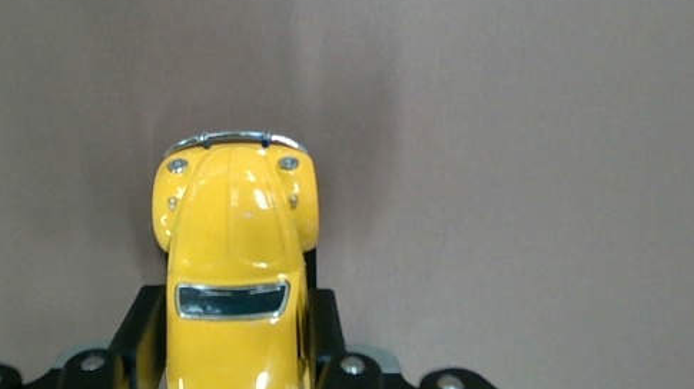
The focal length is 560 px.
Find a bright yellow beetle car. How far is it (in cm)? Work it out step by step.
Location: (233, 193)
Edge pixels: (168, 295), (306, 295)
Apparent span = 306 - 168 = 138 px
True span ≈ 3.5 cm
Distance from the camera = focal length × true span / apparent span = 560 × 3.5 / 138 = 14.2 cm
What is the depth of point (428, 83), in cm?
16.6
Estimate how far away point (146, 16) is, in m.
0.16
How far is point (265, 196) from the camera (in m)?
0.14
